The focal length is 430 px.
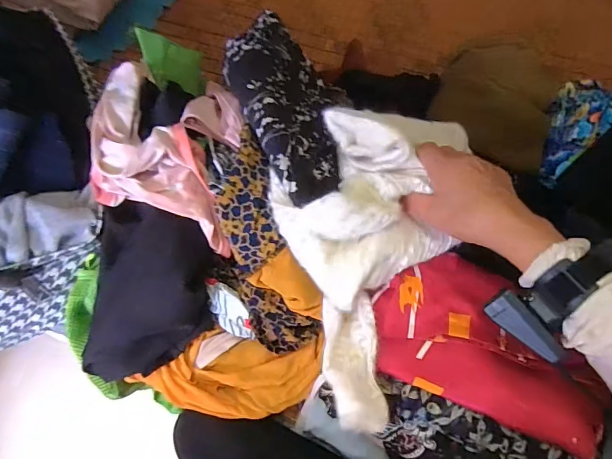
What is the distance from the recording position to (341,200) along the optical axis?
40.6cm

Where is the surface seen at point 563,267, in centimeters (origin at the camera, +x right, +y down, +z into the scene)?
(20.3, 3.0, 33.6)

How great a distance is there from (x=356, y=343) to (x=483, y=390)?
0.127 m

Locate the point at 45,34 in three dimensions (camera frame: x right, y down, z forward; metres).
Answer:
(-0.366, -0.274, 0.599)

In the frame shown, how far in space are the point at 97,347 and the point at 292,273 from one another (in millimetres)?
224

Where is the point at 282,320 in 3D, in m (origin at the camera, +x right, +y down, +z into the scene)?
(-0.026, 0.098, 0.458)

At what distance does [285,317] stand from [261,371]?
9.4 cm

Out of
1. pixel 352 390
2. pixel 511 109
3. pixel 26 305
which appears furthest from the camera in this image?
pixel 511 109

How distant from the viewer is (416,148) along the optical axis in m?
0.461

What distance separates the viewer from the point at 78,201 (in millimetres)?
492

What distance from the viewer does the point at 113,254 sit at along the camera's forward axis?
1.552 feet

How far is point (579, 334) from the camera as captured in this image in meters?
0.329

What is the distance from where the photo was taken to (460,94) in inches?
27.57

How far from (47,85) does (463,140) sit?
53.7 cm

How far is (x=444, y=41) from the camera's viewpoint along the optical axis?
0.910m

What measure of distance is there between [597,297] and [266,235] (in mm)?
288

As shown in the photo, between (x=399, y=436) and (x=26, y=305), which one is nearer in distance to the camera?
(x=399, y=436)

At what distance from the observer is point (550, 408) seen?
0.401m

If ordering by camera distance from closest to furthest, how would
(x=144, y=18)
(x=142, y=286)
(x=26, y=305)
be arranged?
(x=142, y=286)
(x=26, y=305)
(x=144, y=18)

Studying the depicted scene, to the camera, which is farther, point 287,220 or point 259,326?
point 259,326

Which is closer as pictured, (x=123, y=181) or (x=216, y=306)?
(x=123, y=181)

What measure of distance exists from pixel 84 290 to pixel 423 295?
0.378 m

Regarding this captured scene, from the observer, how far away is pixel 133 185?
42.2cm
